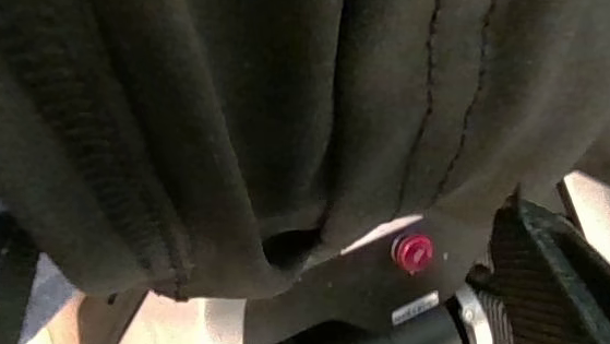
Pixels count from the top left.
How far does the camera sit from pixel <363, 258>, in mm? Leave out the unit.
497
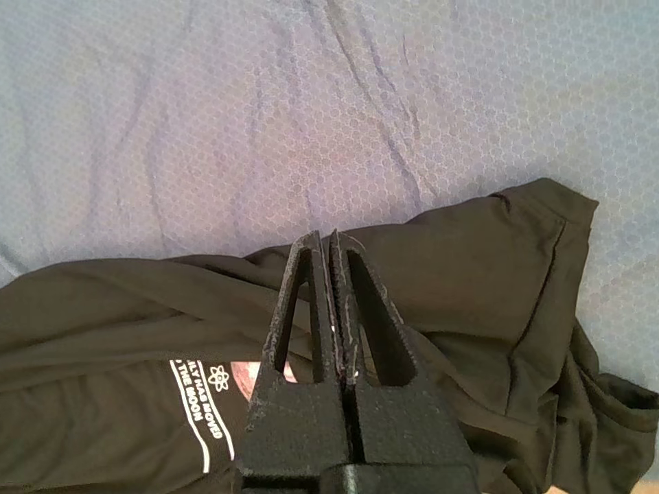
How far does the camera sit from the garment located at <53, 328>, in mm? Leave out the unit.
387
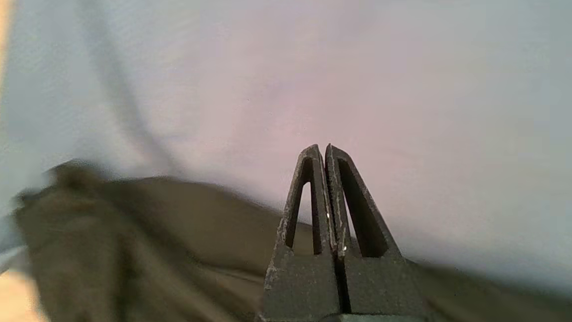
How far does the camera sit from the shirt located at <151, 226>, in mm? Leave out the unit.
286
